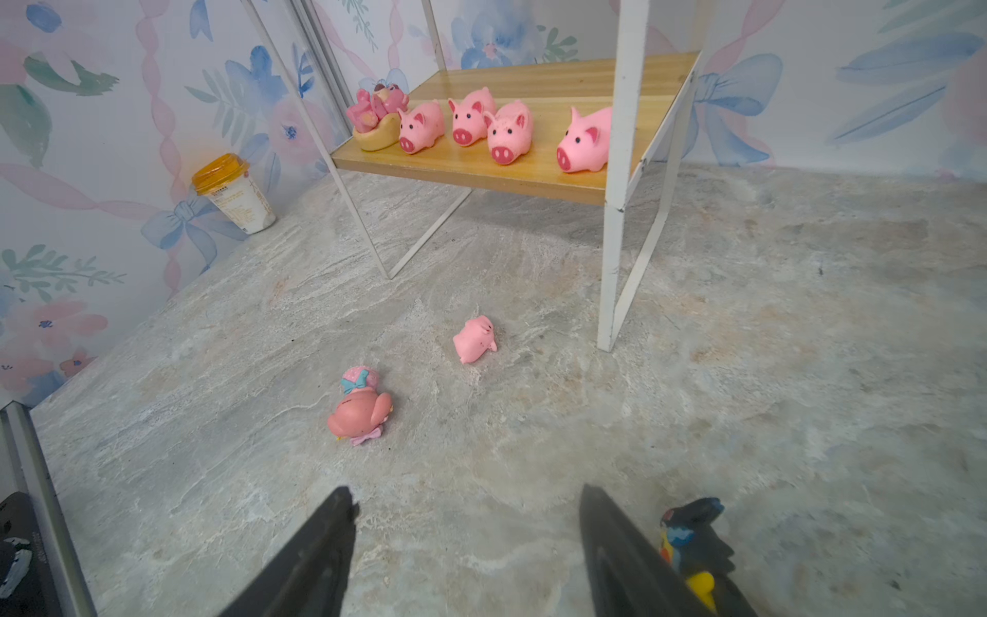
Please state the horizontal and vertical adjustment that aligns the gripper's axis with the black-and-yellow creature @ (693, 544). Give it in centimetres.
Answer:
12.1 centimetres right; 10.4 centimetres down.
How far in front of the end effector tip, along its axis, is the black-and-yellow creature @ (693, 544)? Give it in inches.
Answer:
Approx. 2.1 inches.
